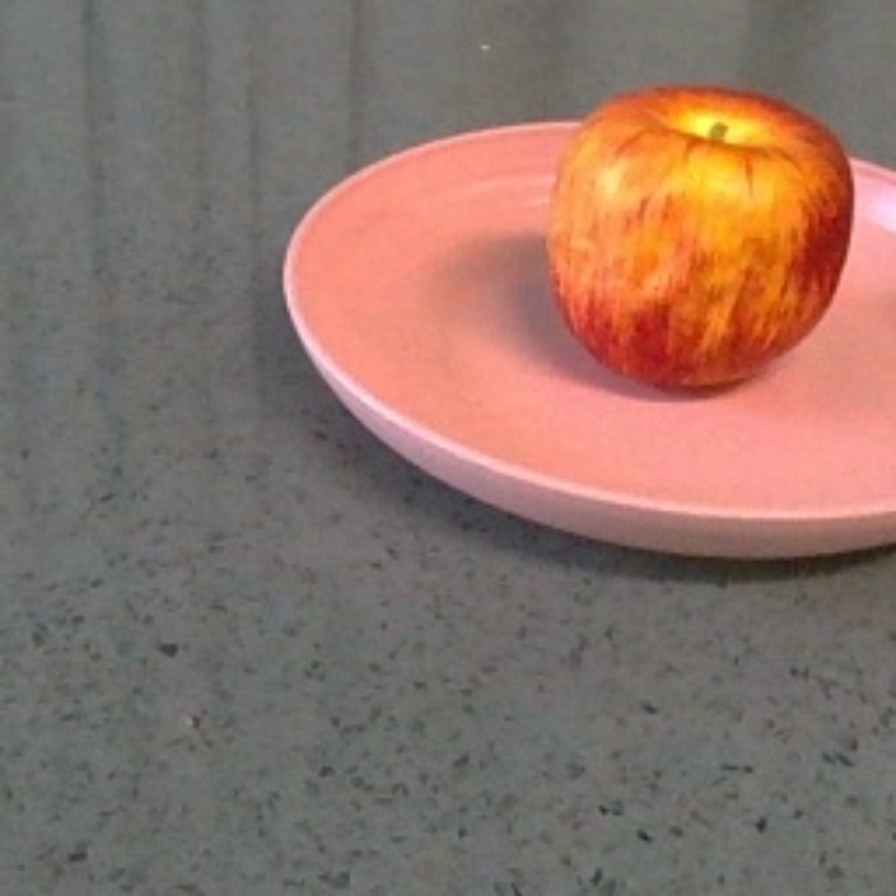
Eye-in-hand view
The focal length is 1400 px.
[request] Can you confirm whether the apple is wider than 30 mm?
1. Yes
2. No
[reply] 1. Yes
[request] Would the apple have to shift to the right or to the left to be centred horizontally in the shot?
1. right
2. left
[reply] 2. left
